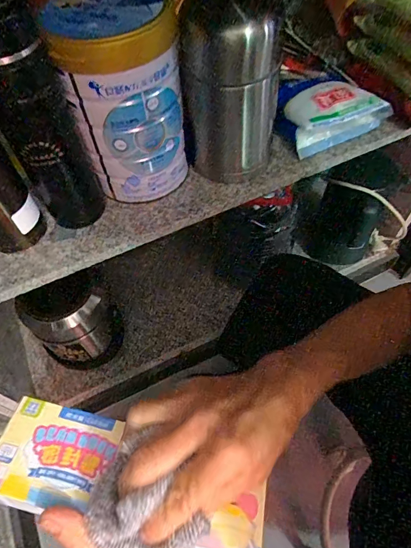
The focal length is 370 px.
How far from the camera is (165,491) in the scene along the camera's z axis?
219mm

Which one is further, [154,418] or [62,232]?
[62,232]

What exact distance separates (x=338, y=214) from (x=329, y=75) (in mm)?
271

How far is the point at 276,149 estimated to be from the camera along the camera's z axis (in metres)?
0.488

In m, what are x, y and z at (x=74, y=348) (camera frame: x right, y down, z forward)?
(-0.211, 0.120, 0.594)

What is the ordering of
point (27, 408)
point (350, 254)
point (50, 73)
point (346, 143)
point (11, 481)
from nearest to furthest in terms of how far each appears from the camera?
point (11, 481) → point (27, 408) → point (50, 73) → point (346, 143) → point (350, 254)

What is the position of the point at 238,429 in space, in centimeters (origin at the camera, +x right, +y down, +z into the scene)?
(2.0, 9.6, 22.6)

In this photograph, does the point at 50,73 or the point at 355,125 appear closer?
the point at 50,73

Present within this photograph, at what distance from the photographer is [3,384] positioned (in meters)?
0.580

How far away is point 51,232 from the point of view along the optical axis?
0.440 meters

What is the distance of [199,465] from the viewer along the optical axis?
0.716 feet

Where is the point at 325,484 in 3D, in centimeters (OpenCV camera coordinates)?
(21.1, 36.8, 64.3)

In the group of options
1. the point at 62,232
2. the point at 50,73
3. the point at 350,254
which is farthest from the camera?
the point at 350,254

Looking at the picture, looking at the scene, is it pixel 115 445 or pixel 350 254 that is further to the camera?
pixel 350 254

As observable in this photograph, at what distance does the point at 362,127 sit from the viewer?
489 millimetres

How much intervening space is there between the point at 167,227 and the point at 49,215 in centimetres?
14.3

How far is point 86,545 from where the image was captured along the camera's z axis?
0.229m

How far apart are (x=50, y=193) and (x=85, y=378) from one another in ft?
1.371

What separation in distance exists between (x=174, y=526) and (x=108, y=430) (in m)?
0.086

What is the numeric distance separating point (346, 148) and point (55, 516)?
50.5cm

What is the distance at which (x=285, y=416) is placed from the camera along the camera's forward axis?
24.7cm

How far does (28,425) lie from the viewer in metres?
0.270

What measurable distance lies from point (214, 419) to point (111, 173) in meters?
0.305
